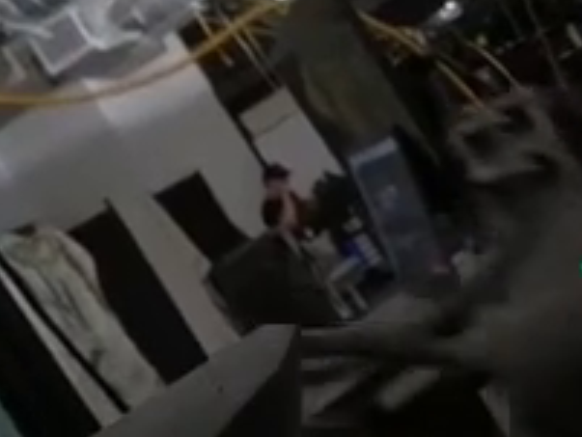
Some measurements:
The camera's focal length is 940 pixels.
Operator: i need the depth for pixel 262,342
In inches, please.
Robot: Estimated at 4.0 inches.
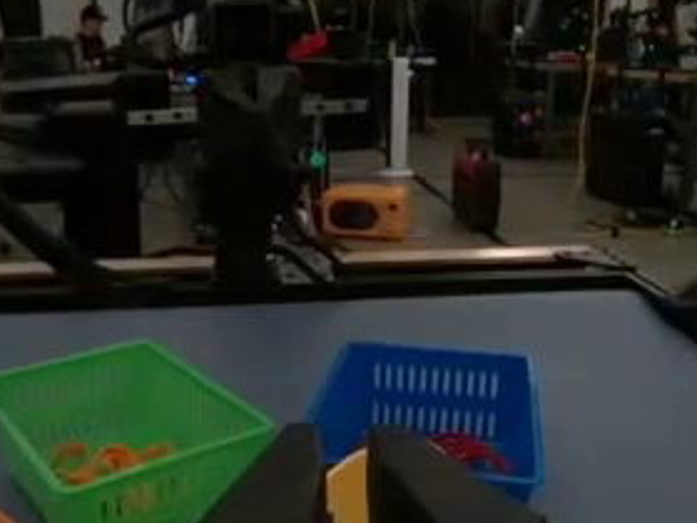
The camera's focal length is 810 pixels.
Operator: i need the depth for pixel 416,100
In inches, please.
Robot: Estimated at 222.6 inches.
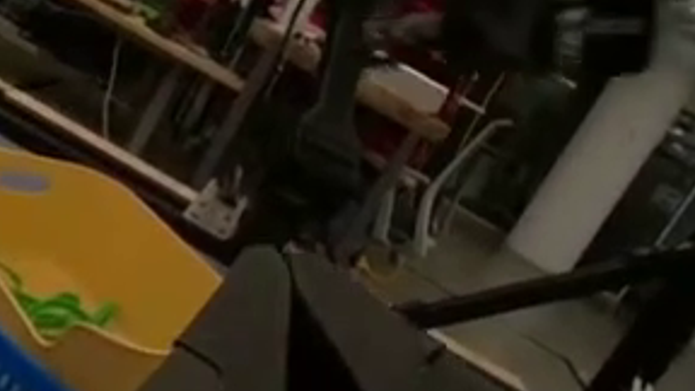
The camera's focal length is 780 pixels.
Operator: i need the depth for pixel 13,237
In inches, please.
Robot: Estimated at 19.8 inches.
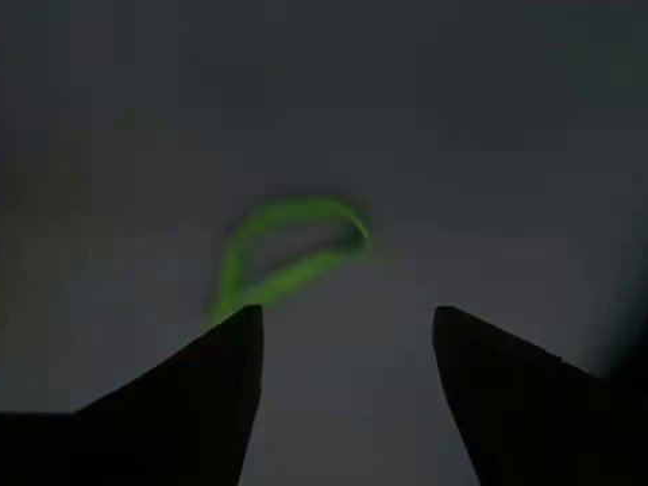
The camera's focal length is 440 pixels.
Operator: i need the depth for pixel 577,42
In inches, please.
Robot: Estimated at 4.7 inches.
